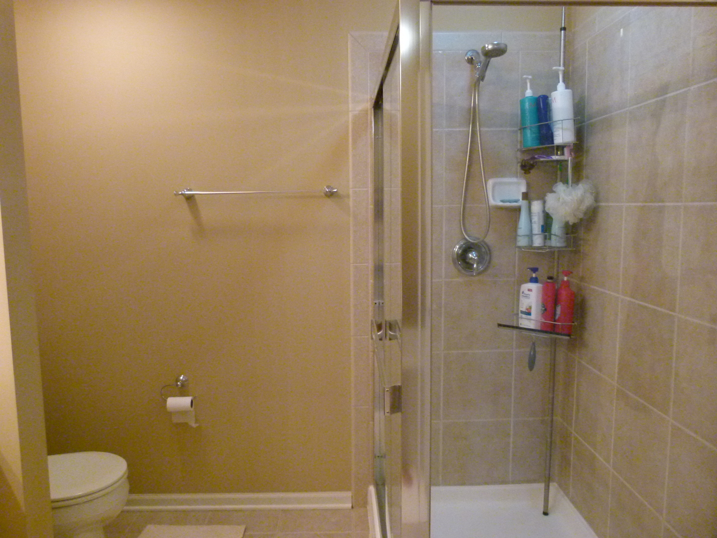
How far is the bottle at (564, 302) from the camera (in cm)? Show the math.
Edges: (567, 270), (563, 333)
Real span ≈ 25.2 cm
Apparent span = √((567 − 563)² + (333 − 270)²) = 63 px
Focal length ≈ 520 px
Distance from the camera = focal length × real span / apparent span = 520 × 25.2 / 63 = 208.0 cm
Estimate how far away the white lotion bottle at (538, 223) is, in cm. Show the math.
Edges: (536, 200), (538, 246)
Real span ≈ 19.2 cm
Apparent span = √((538 − 536)² + (246 − 200)²) = 46 px
Distance from the camera = focal length × real span / apparent span = 520 × 19.2 / 46 = 217.0 cm
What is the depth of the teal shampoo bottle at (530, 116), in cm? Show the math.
Edges: (527, 75), (531, 147)
Real span ≈ 28.0 cm
Apparent span = √((531 − 527)² + (147 − 75)²) = 72 px
Distance from the camera = focal length × real span / apparent span = 520 × 28.0 / 72 = 202.2 cm
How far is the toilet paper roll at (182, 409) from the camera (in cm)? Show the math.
Edges: (167, 409), (194, 409)
Real span ≈ 12.2 cm
Apparent span = 194 − 167 = 27 px
Distance from the camera = focal length × real span / apparent span = 520 × 12.2 / 27 = 235.0 cm
